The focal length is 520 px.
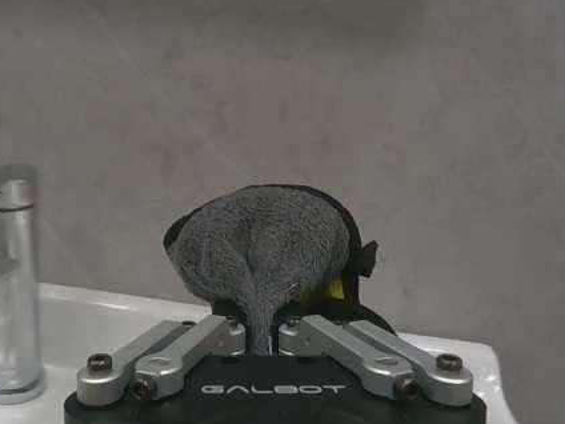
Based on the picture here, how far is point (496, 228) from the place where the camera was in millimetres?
468

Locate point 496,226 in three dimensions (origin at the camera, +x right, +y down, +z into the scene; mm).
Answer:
(181, 11, 467)

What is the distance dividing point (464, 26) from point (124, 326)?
1.248ft

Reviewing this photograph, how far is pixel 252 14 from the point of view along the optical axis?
0.417 m

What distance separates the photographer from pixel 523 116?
445mm

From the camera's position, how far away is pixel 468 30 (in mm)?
426

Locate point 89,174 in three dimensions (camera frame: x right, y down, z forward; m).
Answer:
(-0.171, -0.034, 0.446)

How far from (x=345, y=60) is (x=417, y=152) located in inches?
3.86

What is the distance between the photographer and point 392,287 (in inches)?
18.81

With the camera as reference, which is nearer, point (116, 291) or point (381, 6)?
point (381, 6)

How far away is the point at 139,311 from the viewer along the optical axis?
1.499 ft

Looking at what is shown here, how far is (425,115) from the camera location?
0.442m

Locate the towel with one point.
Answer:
(264,247)

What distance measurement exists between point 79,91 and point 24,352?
0.221m

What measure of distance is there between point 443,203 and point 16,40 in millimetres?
389

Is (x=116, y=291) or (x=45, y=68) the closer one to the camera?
(x=45, y=68)

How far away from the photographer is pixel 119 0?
0.412 m
